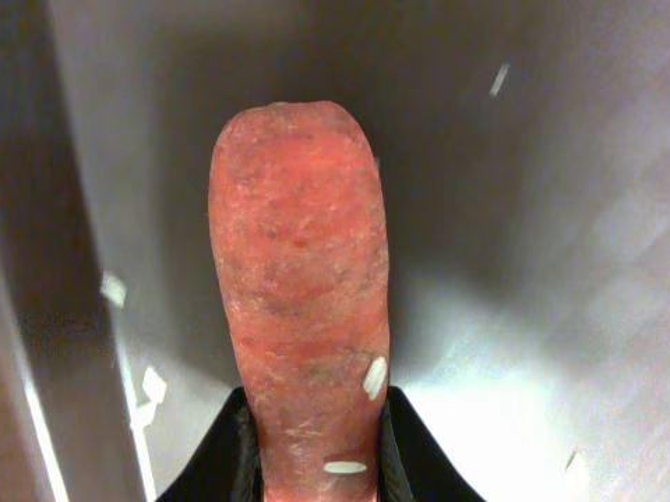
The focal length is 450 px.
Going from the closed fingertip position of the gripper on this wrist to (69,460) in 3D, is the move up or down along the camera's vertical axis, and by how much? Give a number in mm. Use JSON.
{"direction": "down", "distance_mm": 18}

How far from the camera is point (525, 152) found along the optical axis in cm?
8.7

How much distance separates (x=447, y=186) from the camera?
0.294ft

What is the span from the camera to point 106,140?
0.089 m

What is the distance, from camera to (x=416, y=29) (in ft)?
0.271

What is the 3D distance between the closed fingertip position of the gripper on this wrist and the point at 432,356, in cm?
2.7

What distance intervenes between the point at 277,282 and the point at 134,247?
0.042m

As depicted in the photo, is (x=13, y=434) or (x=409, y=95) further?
(x=13, y=434)

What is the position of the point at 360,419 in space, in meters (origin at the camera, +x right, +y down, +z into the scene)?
(0.004, 0.029, 0.078)

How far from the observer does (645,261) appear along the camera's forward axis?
9.2cm

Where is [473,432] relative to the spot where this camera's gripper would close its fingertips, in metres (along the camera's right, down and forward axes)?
(0.035, 0.008, 0.008)

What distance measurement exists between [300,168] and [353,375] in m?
0.035

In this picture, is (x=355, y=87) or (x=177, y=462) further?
(x=177, y=462)

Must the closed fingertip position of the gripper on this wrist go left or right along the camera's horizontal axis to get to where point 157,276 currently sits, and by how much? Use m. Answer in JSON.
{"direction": "left", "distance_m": 0.035}

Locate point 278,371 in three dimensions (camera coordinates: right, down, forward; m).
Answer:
(-0.009, 0.020, 0.074)

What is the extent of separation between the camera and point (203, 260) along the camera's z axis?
0.312 feet

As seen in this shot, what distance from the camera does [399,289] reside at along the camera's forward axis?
9.5 centimetres

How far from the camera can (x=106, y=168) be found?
9.1 centimetres

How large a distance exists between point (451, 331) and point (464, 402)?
1.8 centimetres

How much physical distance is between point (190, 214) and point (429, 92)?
5.3 cm

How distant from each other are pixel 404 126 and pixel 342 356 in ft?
0.146

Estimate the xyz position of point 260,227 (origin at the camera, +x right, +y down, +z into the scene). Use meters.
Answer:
(-0.011, -0.003, 0.067)

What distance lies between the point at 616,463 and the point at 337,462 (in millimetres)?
70

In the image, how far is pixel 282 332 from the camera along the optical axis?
72 mm
